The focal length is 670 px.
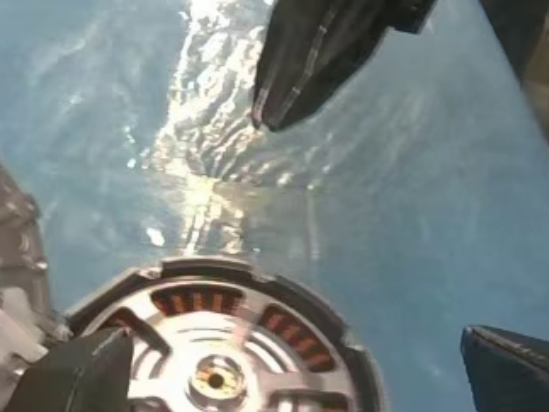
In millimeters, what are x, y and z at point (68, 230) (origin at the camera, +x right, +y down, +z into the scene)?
(-81, 10, 258)

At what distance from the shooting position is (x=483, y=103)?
0.390m

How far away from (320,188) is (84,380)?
234 mm

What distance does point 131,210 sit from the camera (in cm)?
27.3

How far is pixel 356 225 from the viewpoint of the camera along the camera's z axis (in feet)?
0.950

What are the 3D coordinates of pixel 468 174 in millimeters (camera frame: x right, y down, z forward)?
(94, -14, 334)

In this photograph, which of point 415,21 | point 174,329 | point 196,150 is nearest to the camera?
point 174,329

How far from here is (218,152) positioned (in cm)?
31.2

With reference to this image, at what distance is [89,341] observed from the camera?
9.0cm

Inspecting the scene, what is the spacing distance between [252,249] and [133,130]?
9.0 centimetres

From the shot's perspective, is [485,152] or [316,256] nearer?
[316,256]

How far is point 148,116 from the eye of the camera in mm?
323

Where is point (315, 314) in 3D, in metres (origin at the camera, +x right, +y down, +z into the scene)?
(0.012, 0.033, 0.201)

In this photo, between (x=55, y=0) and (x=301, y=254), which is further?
(x=55, y=0)

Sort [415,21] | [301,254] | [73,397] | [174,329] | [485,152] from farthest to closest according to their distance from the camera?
[485,152] > [301,254] > [415,21] > [174,329] > [73,397]

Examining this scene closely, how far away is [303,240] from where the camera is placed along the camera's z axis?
0.276 meters

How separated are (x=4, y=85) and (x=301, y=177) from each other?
15.2 cm

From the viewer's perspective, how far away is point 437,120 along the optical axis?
367 mm

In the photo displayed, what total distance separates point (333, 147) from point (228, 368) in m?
0.170

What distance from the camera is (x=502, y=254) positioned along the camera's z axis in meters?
0.293

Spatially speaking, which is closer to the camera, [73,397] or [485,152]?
[73,397]

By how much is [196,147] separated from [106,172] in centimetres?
4.5

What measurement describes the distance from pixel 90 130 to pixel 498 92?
0.234 m
